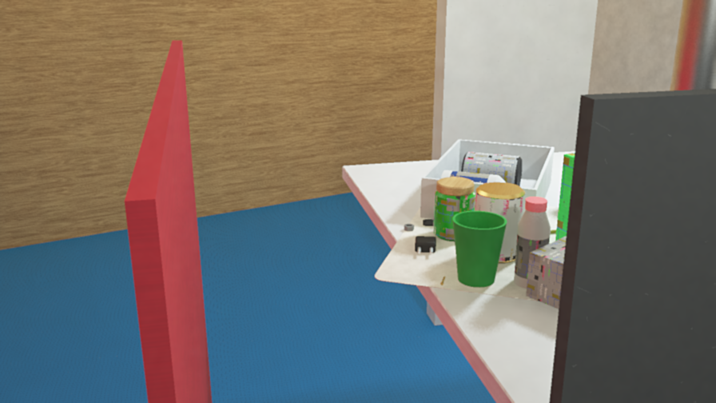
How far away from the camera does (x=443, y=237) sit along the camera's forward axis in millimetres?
1146

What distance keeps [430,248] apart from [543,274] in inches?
8.50

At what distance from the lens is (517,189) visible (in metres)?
1.056

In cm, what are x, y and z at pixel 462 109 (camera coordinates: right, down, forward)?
(36.3, -32.2, 242.2)

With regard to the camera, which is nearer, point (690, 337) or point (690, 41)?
point (690, 337)

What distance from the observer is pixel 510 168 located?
1.335 m

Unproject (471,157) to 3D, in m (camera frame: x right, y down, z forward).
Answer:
(0.223, -0.087, 1.369)

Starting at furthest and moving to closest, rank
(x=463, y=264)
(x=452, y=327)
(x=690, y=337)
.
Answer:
1. (x=463, y=264)
2. (x=452, y=327)
3. (x=690, y=337)

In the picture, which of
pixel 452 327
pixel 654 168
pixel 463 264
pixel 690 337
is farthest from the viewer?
pixel 463 264

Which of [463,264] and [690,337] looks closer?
[690,337]

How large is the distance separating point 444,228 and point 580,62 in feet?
5.142

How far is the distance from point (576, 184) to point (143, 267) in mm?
335

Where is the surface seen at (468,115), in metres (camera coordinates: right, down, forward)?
(0.388, -0.301, 2.434)

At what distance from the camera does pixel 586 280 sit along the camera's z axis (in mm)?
567

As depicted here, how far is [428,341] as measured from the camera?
2573mm

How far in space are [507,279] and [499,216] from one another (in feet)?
0.310

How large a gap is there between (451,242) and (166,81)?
515mm

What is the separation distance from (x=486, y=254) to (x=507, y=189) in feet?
0.449

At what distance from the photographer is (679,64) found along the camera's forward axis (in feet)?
3.198

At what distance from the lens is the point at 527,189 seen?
1.172 metres

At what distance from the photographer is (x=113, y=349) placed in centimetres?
252.4

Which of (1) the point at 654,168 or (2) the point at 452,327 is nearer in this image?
(1) the point at 654,168

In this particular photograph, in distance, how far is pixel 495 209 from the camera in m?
1.034
